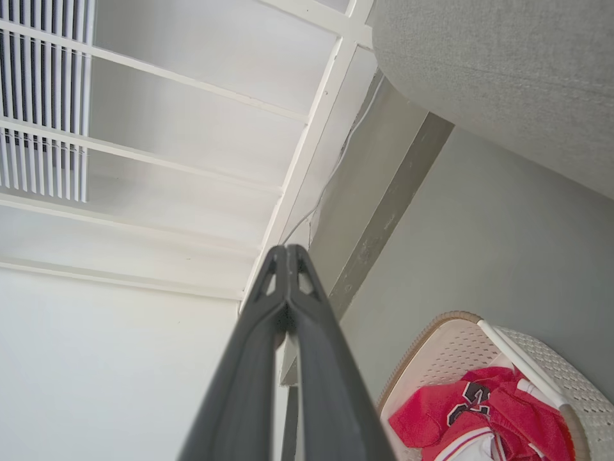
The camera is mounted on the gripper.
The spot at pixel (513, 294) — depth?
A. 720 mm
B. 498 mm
B
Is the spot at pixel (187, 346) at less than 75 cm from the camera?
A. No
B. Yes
A
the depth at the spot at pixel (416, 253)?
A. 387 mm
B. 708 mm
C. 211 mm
B
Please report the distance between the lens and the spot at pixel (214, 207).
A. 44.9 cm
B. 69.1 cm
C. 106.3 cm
C
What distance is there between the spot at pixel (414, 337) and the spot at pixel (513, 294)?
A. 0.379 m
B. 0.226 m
B
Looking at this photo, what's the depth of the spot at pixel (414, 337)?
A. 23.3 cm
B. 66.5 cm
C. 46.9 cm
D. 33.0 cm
B
